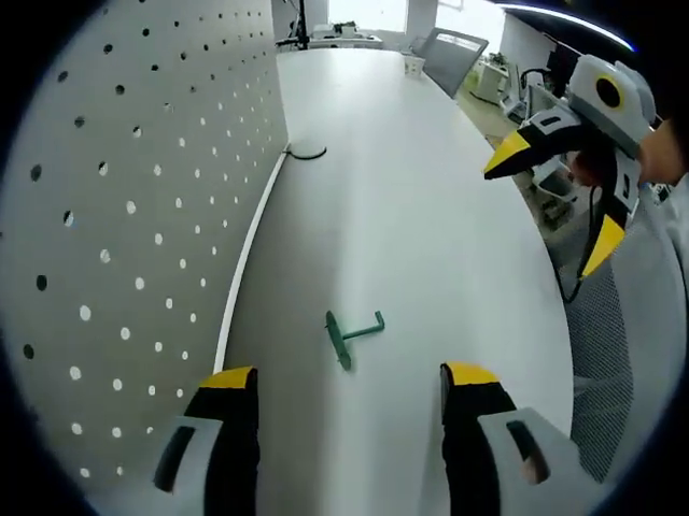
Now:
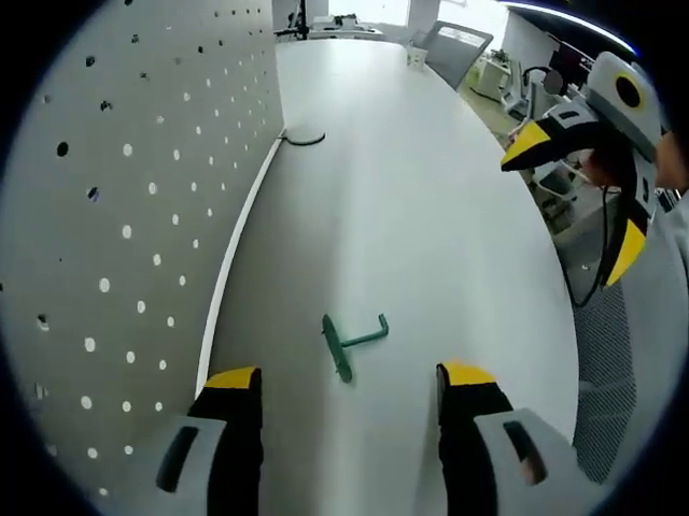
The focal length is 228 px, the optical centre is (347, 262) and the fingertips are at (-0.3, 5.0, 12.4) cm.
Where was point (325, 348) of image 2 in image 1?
[327, 341]
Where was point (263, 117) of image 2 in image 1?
[269, 134]
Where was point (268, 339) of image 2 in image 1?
[277, 335]
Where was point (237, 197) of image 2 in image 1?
[247, 209]
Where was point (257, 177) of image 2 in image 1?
[265, 191]
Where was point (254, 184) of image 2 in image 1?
[262, 197]
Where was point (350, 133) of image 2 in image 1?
[349, 144]
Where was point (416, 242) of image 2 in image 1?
[411, 246]
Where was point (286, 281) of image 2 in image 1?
[293, 283]
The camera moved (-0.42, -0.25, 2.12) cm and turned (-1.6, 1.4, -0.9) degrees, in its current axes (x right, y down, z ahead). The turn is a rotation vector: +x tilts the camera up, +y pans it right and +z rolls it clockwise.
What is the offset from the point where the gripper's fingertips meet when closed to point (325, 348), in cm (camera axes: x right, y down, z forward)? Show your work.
Same point in image 1: (327, 341)
Lens distortion: too large to triangulate
Depth by eye ≈ 14.6 cm
Right of the camera ≈ -1.5 cm
Down from the camera ≈ 5.8 cm
Offset = (right, down, depth) - fingertips = (-1.5, 5.8, 14.6) - (-0.3, 5.0, 12.4) = (-1.2, 0.8, 2.2) cm
Between the fingers? no
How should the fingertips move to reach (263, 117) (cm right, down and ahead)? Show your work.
Same point in image 1: (269, 134)
Lens distortion: too large to triangulate
Depth by eye ≈ 19.1 cm
Right of the camera ≈ -8.8 cm
Down from the camera ≈ -15.1 cm
Offset = (right, down, depth) - fingertips = (-8.8, -15.1, 19.1) - (-0.3, 5.0, 12.4) = (-8.5, -20.1, 6.7) cm
Between the fingers? no
